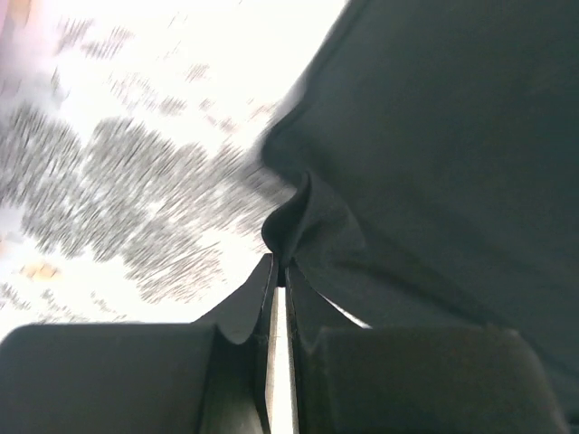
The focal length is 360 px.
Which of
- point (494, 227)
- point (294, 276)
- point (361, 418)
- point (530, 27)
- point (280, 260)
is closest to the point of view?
point (361, 418)

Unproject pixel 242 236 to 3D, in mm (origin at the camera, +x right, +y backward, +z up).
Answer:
(-22, -196, -9)

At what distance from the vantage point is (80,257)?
187mm

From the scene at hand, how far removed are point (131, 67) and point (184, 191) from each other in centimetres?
6.0

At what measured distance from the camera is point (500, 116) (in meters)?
0.17

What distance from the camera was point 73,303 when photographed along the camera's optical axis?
0.20 m

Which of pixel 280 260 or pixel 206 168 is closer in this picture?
pixel 280 260

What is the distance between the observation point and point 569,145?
0.597ft

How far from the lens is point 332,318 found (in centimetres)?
8.3

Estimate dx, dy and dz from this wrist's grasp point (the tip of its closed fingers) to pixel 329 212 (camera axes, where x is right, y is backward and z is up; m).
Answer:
(0.024, -0.021, 0.022)

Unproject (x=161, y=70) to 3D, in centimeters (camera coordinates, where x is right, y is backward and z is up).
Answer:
(-5.2, -15.3, 6.5)

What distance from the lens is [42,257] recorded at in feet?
0.60

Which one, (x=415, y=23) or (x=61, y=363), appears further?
(x=415, y=23)

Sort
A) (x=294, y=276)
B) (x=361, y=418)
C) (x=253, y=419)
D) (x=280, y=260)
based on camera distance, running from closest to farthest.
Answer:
(x=361, y=418)
(x=253, y=419)
(x=294, y=276)
(x=280, y=260)

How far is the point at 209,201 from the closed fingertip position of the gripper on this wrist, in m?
0.06

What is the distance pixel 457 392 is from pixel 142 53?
164mm

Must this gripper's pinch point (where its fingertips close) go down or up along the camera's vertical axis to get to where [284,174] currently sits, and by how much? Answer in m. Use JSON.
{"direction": "up", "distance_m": 0.042}

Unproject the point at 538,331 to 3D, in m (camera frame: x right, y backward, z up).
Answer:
(0.170, -0.232, -0.074)

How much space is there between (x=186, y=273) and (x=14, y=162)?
98 millimetres

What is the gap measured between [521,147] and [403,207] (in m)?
0.07

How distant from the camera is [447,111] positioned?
0.559ft

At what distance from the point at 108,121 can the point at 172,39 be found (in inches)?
1.83

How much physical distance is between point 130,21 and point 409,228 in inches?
6.36

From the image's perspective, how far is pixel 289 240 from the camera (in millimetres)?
153

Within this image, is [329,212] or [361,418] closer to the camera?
[361,418]

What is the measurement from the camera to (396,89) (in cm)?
16.5

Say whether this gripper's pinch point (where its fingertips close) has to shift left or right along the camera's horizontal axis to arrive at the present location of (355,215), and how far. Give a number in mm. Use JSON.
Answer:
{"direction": "right", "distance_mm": 39}
